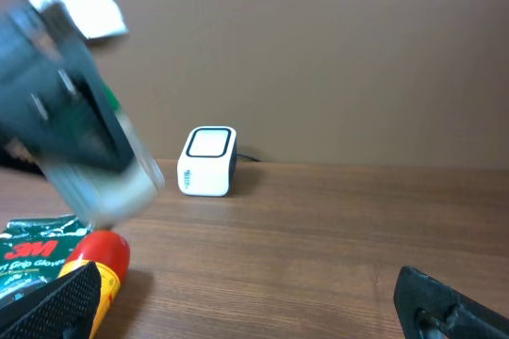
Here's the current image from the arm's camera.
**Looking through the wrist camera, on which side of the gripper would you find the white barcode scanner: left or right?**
Left

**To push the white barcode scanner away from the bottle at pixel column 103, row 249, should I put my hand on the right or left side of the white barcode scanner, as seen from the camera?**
Left

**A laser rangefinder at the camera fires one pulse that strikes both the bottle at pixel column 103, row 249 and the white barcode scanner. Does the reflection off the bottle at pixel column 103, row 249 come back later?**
No

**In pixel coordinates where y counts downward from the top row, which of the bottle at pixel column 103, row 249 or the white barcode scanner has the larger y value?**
The bottle

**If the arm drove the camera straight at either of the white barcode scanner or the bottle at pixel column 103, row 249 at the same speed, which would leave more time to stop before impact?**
The white barcode scanner

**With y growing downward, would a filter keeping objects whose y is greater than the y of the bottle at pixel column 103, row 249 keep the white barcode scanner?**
No

